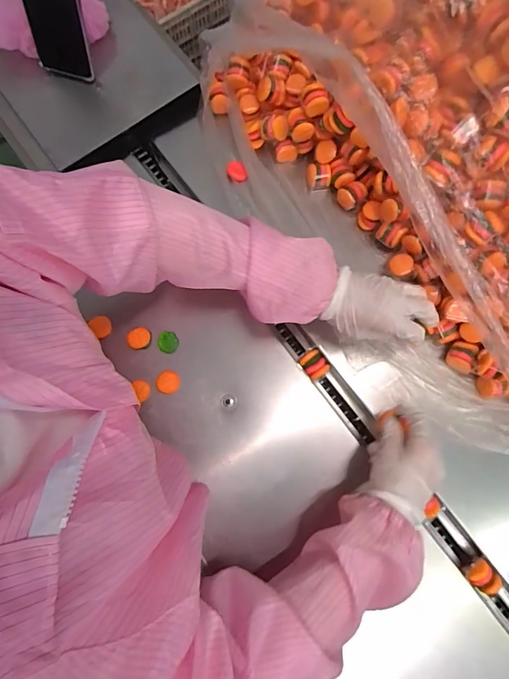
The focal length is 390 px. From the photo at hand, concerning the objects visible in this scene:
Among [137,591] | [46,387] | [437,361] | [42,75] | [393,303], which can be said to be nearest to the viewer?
[46,387]

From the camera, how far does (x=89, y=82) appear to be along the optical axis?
550 mm

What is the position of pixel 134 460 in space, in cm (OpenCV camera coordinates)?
(-9.6, 9.7, 31.6)

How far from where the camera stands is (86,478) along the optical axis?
0.282 m

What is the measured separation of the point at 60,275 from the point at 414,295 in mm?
344

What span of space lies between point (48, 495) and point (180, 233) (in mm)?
247

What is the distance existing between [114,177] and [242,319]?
0.233 metres

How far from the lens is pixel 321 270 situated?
398mm

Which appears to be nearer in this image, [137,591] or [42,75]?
[137,591]

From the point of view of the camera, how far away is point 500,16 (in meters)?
0.405

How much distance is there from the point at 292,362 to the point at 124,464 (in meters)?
0.252

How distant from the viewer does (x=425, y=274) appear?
483mm

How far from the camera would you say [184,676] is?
285mm

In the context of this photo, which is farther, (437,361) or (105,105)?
(105,105)

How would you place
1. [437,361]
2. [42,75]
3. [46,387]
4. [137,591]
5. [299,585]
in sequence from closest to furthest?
[46,387], [137,591], [299,585], [437,361], [42,75]

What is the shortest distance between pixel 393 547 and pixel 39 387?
0.306m

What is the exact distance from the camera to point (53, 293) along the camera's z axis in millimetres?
311

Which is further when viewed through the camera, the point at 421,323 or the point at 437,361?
the point at 437,361

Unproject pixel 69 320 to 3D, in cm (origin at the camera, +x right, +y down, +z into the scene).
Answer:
(-15.4, -1.6, 32.8)

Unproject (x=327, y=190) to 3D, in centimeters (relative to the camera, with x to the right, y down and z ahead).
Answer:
(10.1, -20.5, 54.5)

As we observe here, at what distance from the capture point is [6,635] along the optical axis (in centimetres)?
18.9

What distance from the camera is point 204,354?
0.506 meters

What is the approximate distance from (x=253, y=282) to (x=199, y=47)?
0.437 meters
